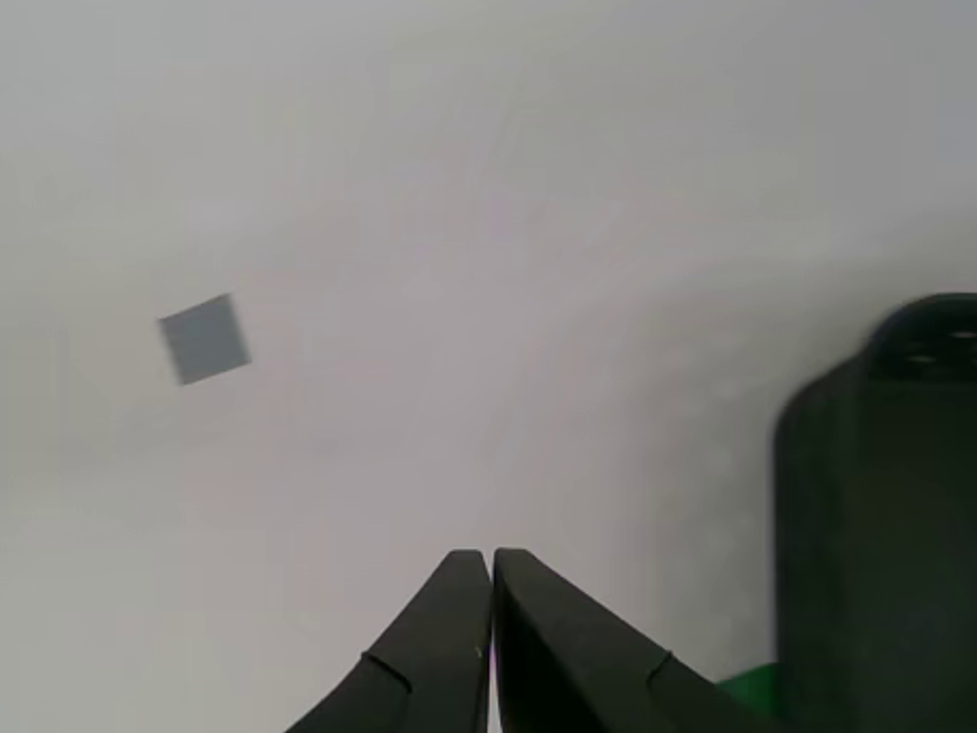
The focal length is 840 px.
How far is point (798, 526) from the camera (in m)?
0.242
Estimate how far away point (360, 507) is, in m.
0.253
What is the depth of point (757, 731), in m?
0.061
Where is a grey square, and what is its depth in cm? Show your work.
Position in the image: (202, 334)
Endpoints: (193, 305), (216, 372)
Size in the image = √((216 − 193)² + (372 − 305)²) = 71 px
Actual size ≈ 2.2 cm
Distance = focal length × actual size / size in the image = 840 × 2.2 / 71 = 26.0 cm
